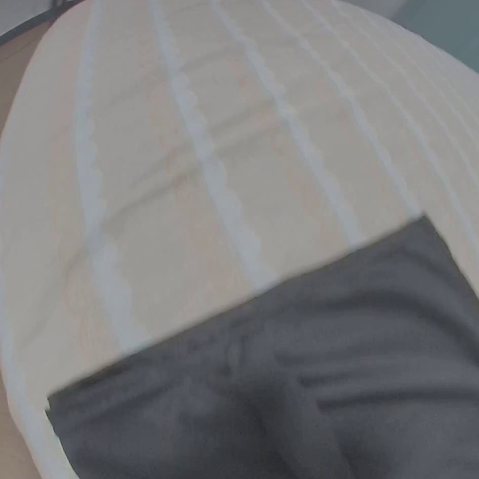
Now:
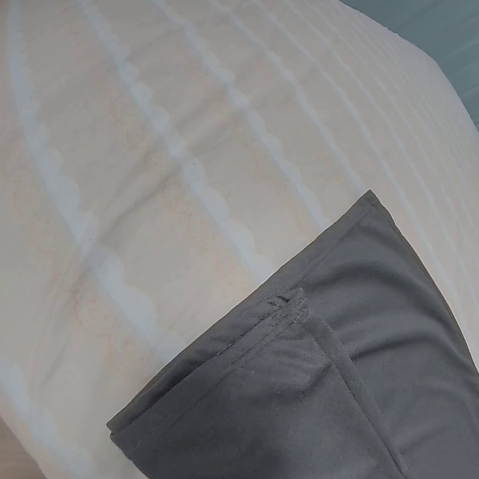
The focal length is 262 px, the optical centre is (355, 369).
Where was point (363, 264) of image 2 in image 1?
[399, 291]
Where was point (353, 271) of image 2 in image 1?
[383, 297]
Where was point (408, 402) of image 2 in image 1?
[429, 473]
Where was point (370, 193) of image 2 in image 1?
[425, 217]
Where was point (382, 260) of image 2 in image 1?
[426, 292]
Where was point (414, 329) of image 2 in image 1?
[458, 381]
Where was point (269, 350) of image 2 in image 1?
[244, 370]
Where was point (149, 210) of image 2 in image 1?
[159, 205]
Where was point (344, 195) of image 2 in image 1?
[392, 214]
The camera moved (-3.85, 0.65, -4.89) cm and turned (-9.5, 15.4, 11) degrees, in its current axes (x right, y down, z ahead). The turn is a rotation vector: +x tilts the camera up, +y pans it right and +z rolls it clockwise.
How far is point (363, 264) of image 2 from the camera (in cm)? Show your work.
Same point in image 1: (399, 291)
Lens distortion: too large to triangulate
Depth by eye ≈ 22.4 cm
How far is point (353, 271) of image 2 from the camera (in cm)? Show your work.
Same point in image 1: (383, 297)
Lens distortion: small
Without the rotation = (383, 297) rotated by (9.5, -15.4, -11) degrees = (292, 249)
Shift in x = 292 − 353 = -61 px
Pixels from centre = 292 − 355 = -63 px
Depth = (focal length × move right − pixels from centre × move ahead) ÷ shift = (262 × (-3.85) − (-63) × (-4.89)) ÷ (-61) = (-1008.7 − 308.07) ÷ (-61) = -1316.77 ÷ (-61) = 21.6 cm
